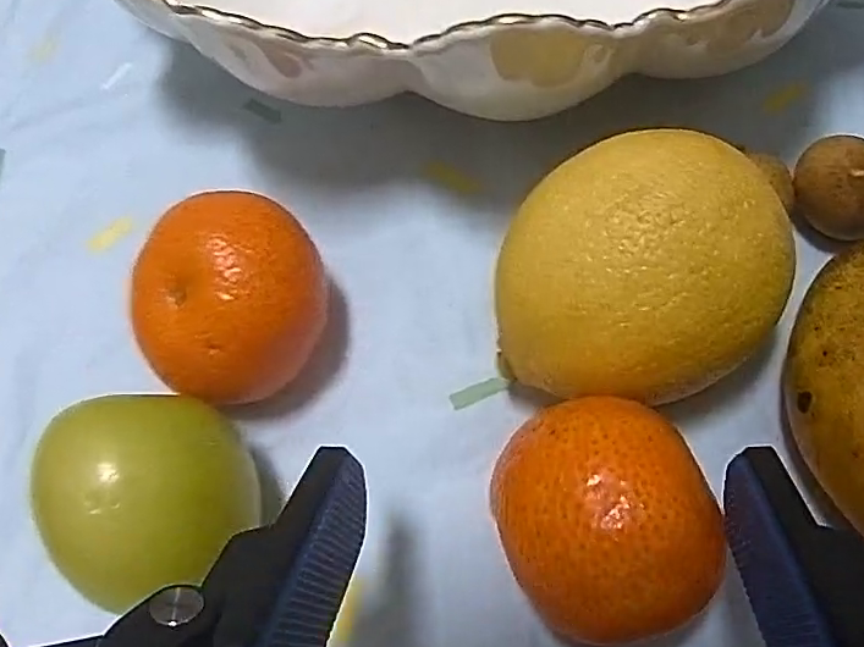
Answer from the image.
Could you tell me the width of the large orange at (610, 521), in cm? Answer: I'd say 3.4 centimetres.
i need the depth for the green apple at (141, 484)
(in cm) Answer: 11.3 centimetres or so.
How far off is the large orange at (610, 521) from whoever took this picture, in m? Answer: 0.109 metres, roughly.
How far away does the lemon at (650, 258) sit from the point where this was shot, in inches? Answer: 5.0 inches, roughly.
